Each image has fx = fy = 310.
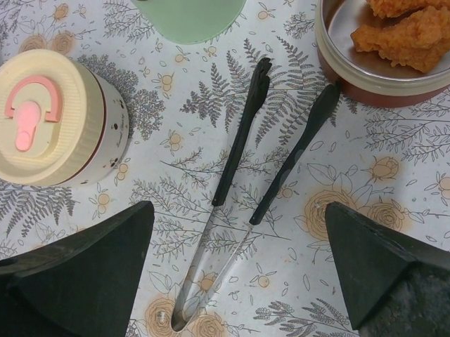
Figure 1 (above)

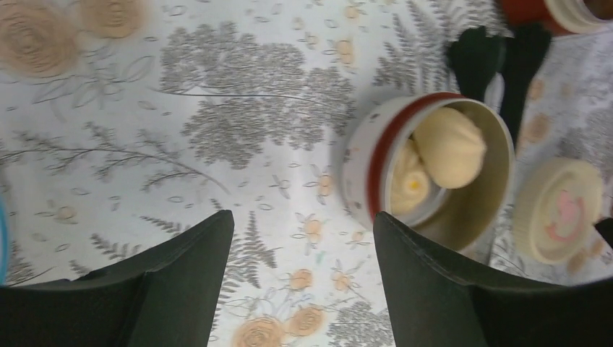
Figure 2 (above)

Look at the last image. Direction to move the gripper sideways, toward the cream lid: right.
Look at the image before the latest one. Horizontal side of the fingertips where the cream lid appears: left
